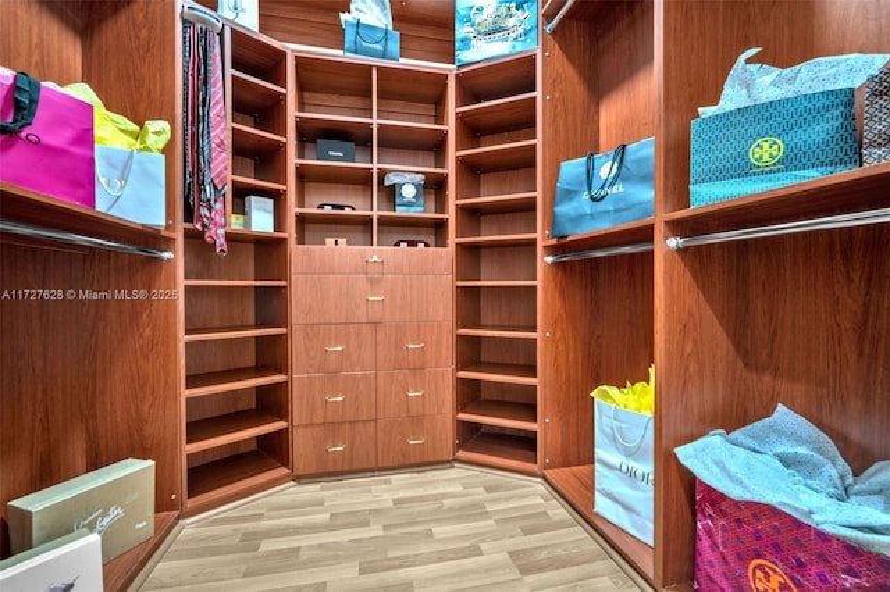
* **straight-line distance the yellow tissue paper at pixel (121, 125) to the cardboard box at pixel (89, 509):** 3.4 ft
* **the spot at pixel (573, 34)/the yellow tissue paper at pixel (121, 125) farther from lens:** the spot at pixel (573, 34)
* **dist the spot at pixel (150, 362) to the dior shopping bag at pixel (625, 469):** 4.8 ft
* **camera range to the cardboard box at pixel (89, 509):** 3.9 ft
